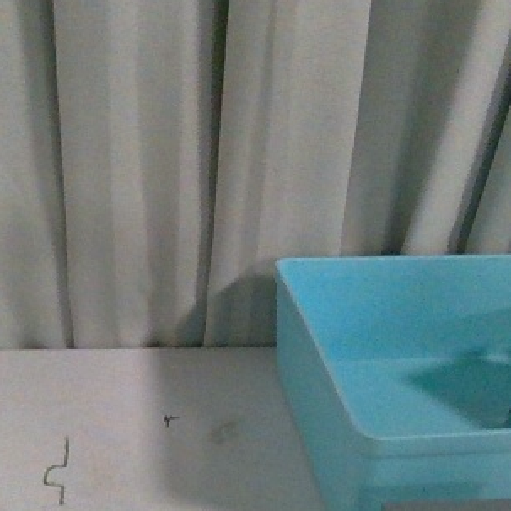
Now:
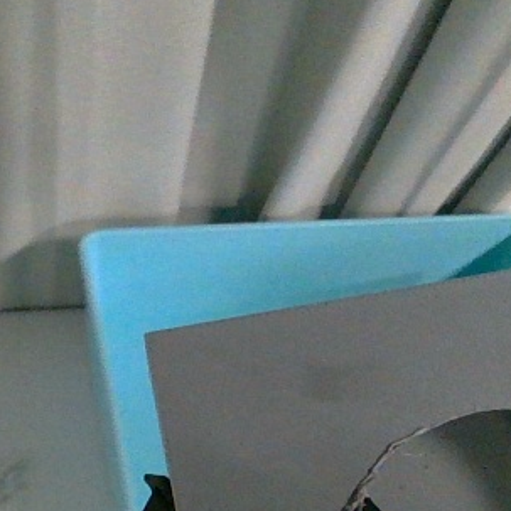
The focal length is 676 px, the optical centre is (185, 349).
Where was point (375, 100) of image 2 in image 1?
[469, 167]
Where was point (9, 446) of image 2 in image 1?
[221, 413]
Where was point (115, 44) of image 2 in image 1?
[301, 125]
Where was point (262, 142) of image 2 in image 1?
[394, 203]
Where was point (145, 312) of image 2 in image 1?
[317, 331]
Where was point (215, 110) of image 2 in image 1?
[361, 178]
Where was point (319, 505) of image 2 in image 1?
moved
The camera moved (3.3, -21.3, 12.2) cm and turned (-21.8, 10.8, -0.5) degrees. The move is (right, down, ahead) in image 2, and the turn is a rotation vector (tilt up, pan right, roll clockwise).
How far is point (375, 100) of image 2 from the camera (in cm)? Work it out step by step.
Match in image 1: (469, 167)
Lens distortion: small
Without the rotation = (469, 167) rotated by (21.8, -10.8, 0.5) degrees = (370, -131)
Parallax in y = -131 − 100 = -231 px
Pixels from centre = -131 − 349 = -480 px
Depth = (focal length × move down − pixels from centre × move ahead) ÷ parallax = (676 × (-21.3) − (-480) × 12.2) ÷ (-231) = (-14398.8 − (-5856)) ÷ (-231) = -8542.8 ÷ (-231) = 37.0 cm
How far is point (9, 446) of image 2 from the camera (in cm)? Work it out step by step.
Match in image 1: (221, 413)
Lens distortion: small
Without the rotation = (221, 413) rotated by (21.8, -10.8, 0.5) degrees = (91, 149)
Parallax in y = 149 − 446 = -297 px
Pixels from centre = 149 − 349 = -200 px
Depth = (focal length × move down − pixels from centre × move ahead) ÷ parallax = (676 × (-21.3) − (-200) × 12.2) ÷ (-297) = (-14398.8 − (-2440)) ÷ (-297) = -11958.8 ÷ (-297) = 40.3 cm
